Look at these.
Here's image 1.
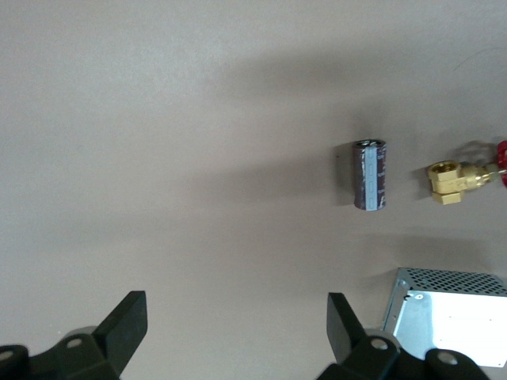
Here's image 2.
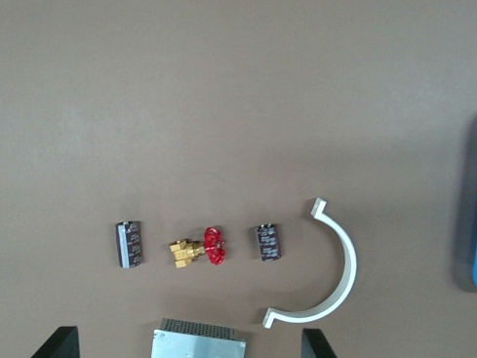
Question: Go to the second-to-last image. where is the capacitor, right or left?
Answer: right

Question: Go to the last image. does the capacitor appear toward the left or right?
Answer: left

